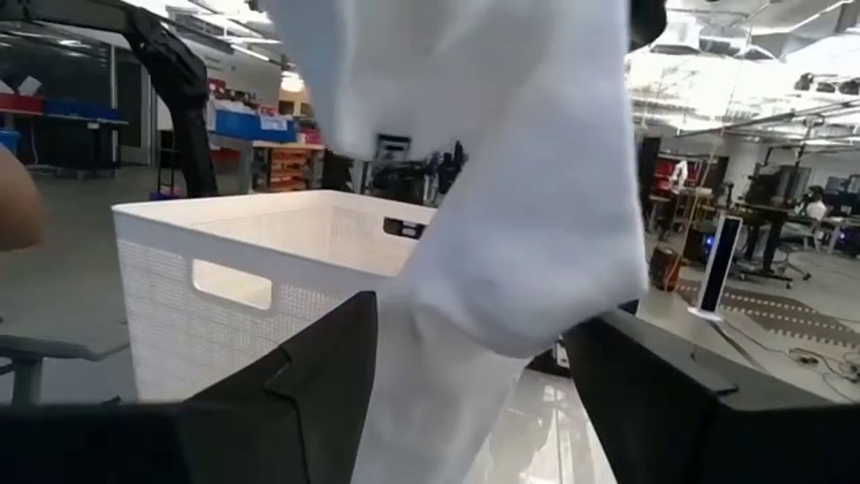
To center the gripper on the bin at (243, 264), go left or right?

My answer: left.

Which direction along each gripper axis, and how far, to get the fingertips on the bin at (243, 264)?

Shift 158 millimeters left, 85 millimeters down and 222 millimeters forward.

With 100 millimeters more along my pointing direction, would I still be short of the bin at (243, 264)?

Yes.

